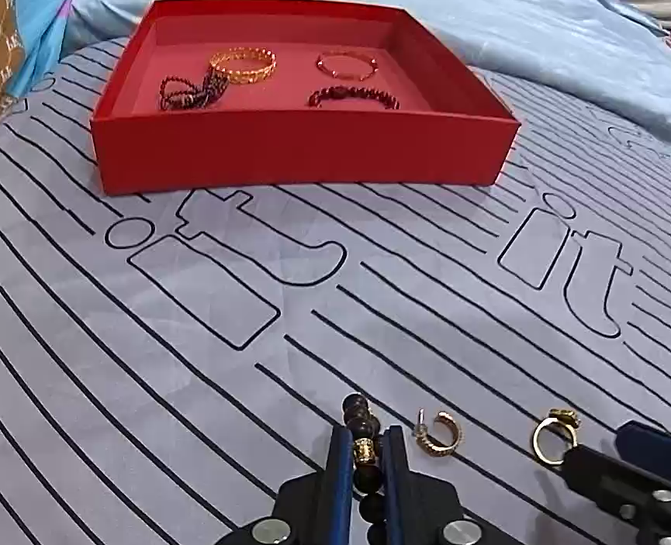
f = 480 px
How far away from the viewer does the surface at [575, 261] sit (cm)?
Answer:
26.1 cm
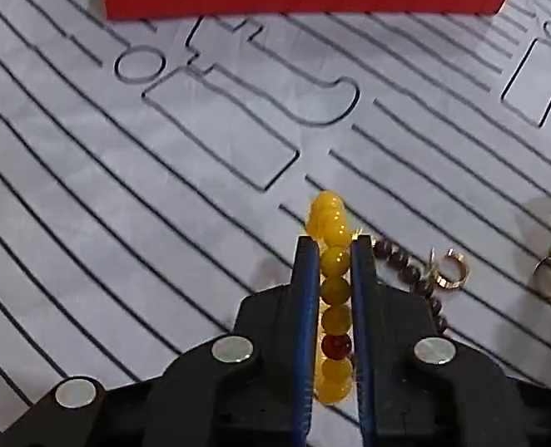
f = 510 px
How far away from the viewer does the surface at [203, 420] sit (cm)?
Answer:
7.0 cm
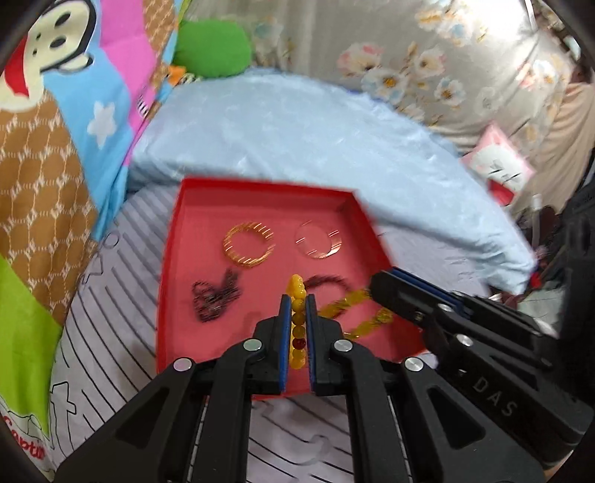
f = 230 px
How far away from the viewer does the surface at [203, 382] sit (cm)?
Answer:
6.3 cm
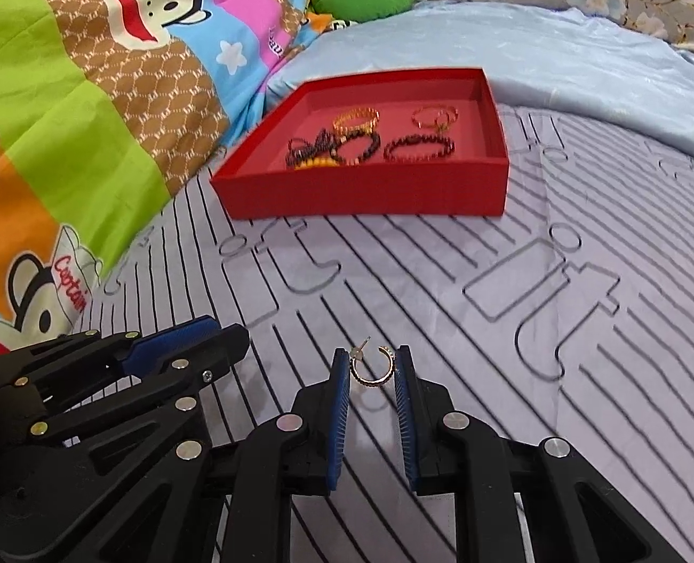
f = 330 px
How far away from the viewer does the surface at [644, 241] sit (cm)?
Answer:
17.4 cm
